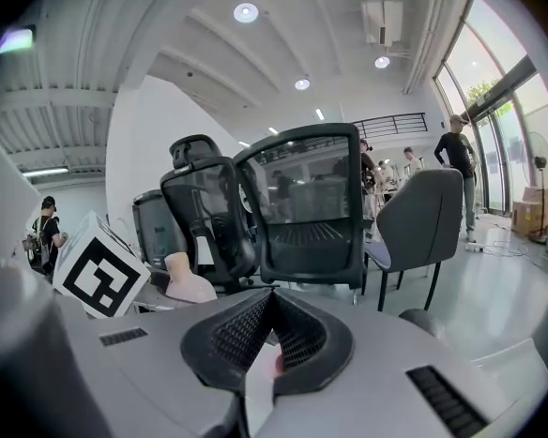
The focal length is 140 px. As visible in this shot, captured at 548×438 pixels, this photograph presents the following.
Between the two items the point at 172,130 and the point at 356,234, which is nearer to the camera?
the point at 356,234

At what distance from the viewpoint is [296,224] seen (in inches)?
22.81

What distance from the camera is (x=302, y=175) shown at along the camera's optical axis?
0.476 m

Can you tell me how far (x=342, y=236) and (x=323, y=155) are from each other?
316mm

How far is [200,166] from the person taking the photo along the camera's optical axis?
591mm

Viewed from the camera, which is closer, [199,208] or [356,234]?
[356,234]

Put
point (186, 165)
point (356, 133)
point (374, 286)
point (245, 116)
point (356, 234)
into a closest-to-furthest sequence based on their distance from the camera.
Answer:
point (356, 133) → point (356, 234) → point (186, 165) → point (374, 286) → point (245, 116)

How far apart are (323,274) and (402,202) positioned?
0.402m

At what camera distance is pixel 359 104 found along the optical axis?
380.2 cm

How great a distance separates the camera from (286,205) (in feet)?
1.833

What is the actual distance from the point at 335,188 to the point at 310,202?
0.104 m

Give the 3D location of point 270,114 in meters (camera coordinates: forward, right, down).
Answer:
(4.805, -0.147, -4.080)

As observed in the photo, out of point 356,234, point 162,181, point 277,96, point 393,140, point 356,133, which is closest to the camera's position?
point 356,133

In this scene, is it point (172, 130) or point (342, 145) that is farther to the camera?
point (172, 130)

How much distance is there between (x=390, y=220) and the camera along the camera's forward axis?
43.9 cm

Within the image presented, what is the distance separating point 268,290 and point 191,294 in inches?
5.02

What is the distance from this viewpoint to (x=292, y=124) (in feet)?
15.911

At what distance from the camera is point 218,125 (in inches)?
106.59

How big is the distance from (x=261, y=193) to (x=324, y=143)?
30.8 centimetres

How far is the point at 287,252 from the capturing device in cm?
61.9

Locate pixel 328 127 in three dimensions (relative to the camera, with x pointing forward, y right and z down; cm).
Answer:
(35.7, 16.1, -27.1)

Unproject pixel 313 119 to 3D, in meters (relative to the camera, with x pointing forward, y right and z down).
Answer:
(4.568, 1.488, -3.751)

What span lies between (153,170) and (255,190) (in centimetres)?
190.1
